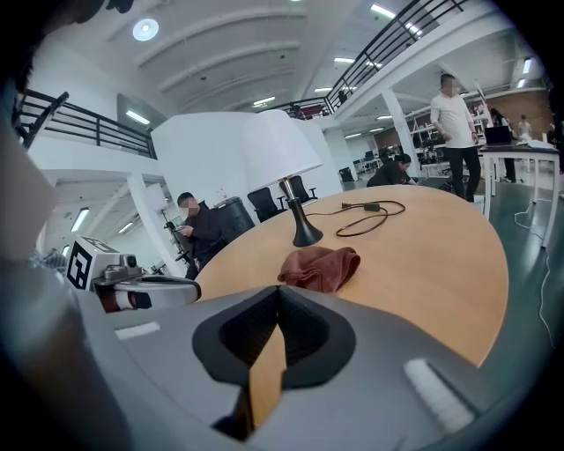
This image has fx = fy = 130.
Q1. What is the depth value of the white shade @ (277, 147)? Measure in metres.
A1. 0.249 m

Q2. What distance separates the crumpled brown cloth @ (322, 266) from the camera? Measure in metres.
A2. 0.205 m

Q3. which one is more distant point (261, 234) or point (164, 158)
A3. Point (164, 158)

Q4. If you stretched a string from the white shade @ (277, 147) straight to the crumpled brown cloth @ (322, 266), how long would it be? Measure in metres.
A4. 0.240 m

Q5. Next: point (196, 273) or point (327, 137), which is closer to the camera?
A5. Point (196, 273)

Q6. Which is nearer to us in this shot, point (255, 248) or point (170, 232)?
A6. Point (255, 248)

Q7. Point (263, 142): less than 0.47 m from camera? Write 1 for yes and 0 for no.
A7. 1

